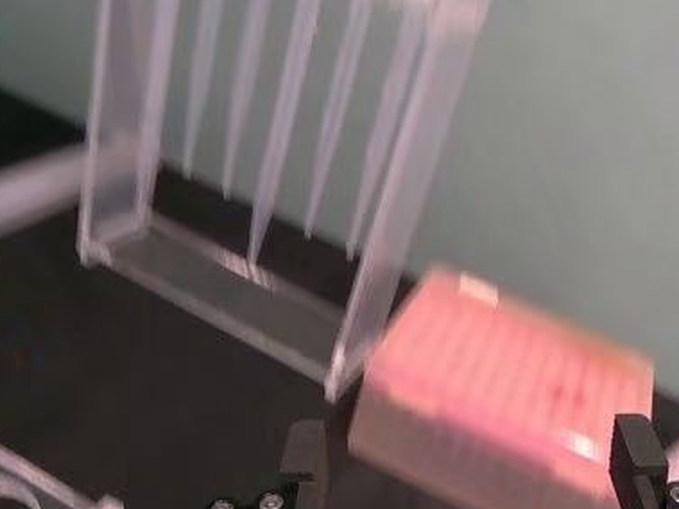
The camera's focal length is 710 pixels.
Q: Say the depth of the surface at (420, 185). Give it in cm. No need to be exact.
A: ~30 centimeters
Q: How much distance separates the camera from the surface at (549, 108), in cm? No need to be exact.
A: ~65 centimeters
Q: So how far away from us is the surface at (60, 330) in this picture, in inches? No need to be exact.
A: ~13 inches
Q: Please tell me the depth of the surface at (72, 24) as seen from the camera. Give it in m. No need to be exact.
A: ~0.85 meters
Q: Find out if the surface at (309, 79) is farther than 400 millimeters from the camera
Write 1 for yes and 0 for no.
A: 1
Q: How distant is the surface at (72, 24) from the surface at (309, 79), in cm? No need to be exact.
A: ~31 centimeters
